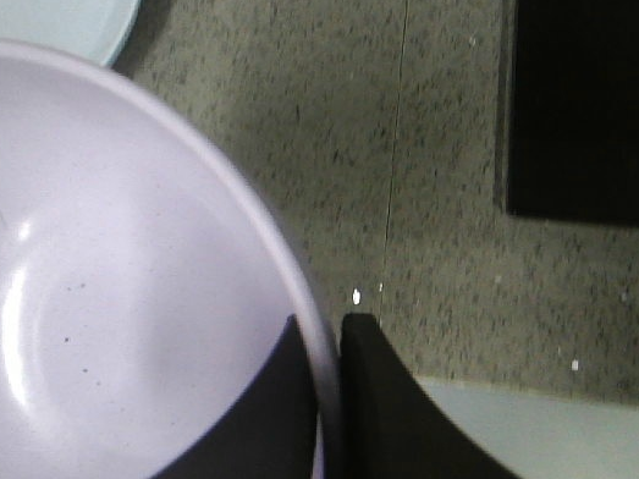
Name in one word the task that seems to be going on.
Grasping
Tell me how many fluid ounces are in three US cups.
24 fluid ounces
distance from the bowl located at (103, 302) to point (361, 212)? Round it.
roughly 0.17 m
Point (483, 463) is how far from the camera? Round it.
roughly 0.07 m
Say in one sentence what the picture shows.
The picture shows a close view of a pale, round dish with its rim at dark gripper fingers, over a speckled grey-brown surface.
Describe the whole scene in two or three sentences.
A large, pale, round dish fills the left side of the view, with its rim at the dark gripper fingers at the bottom. Part of another pale, rounded object shows in the top left corner, and a black rectangular shape is on the right. They are seen against a grey-brown surface with light specks and a thin seam, with a paler area at the bottom right.
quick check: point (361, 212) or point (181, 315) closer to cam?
point (181, 315)
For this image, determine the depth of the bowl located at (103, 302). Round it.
roughly 0.15 m
